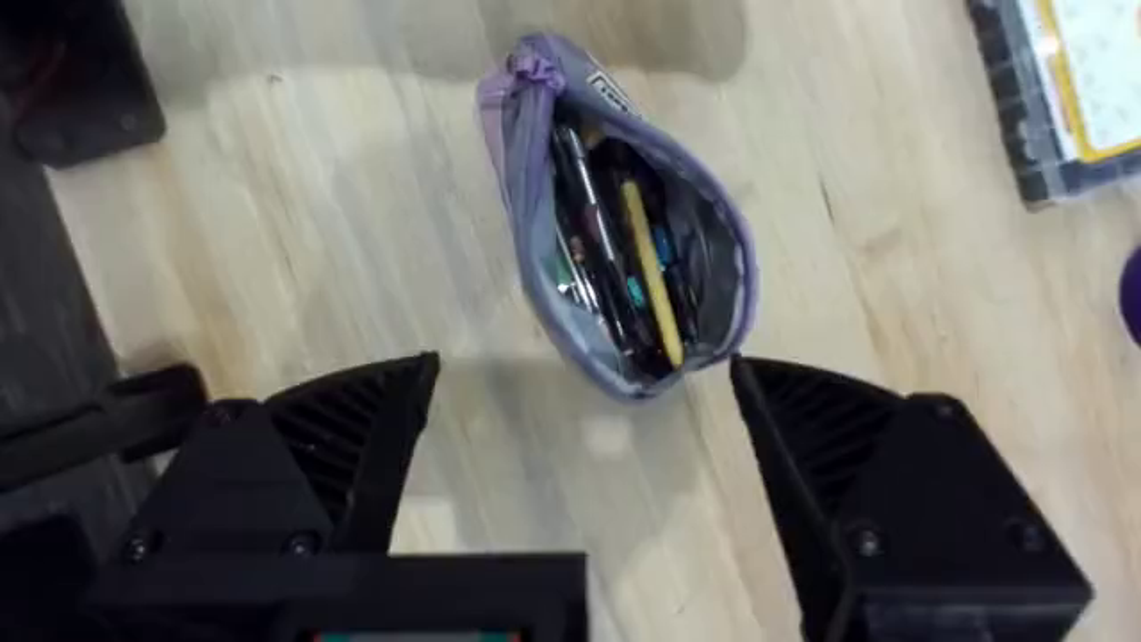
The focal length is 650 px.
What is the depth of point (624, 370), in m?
0.386
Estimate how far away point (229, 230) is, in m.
0.387
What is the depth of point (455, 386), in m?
0.405
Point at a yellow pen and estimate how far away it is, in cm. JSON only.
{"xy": [651, 271], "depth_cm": 38.2}
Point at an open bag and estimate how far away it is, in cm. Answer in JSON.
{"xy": [615, 225], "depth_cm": 38.4}
